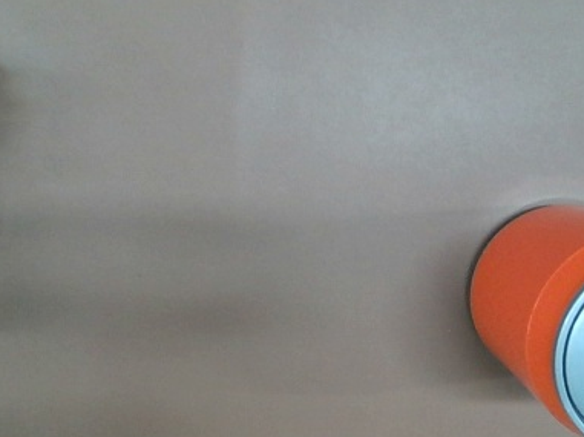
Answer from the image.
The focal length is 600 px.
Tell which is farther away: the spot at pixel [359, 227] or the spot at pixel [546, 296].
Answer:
Between the spot at pixel [546, 296] and the spot at pixel [359, 227], the one that lies farther from the camera is the spot at pixel [359, 227].
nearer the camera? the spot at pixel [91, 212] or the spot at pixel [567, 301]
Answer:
Looking at the spot at pixel [91, 212] and the spot at pixel [567, 301], the camera sits closer to the spot at pixel [567, 301].
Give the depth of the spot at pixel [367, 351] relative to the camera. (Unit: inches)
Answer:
The spot at pixel [367, 351] sits 24.9 inches from the camera.
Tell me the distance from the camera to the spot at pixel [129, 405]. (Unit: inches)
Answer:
Relative to the camera, the spot at pixel [129, 405] sits at a depth of 25.5 inches.
